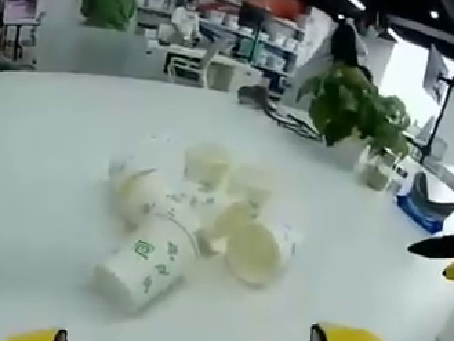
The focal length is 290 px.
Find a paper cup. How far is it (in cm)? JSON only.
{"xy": [159, 254], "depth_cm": 25.6}
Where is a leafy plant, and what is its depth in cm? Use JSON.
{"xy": [347, 109], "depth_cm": 69.5}
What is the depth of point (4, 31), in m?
2.797
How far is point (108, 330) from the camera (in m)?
0.238
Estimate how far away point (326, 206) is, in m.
0.555
